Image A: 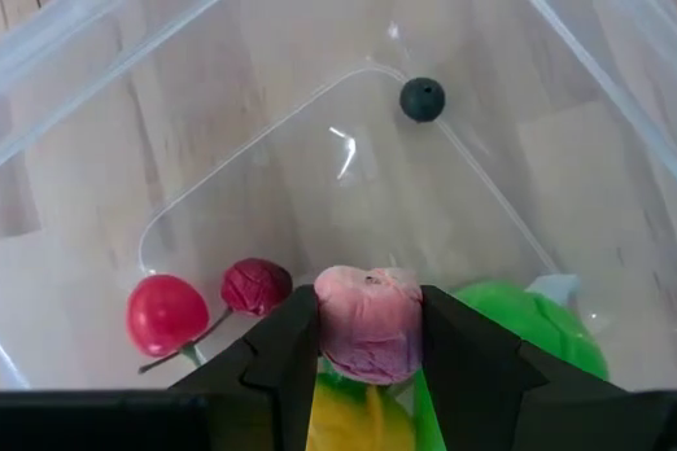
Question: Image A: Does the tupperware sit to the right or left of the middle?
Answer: left

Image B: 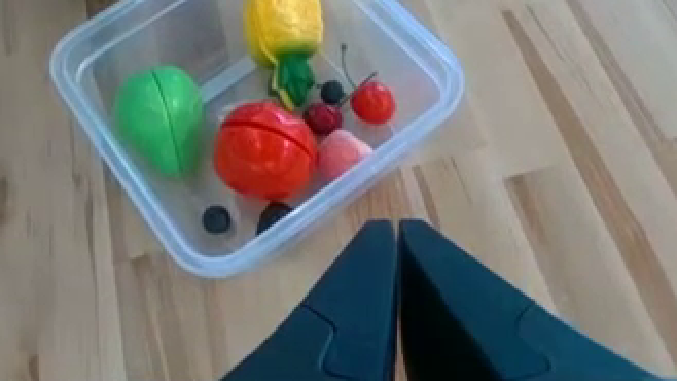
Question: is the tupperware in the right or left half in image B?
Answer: left

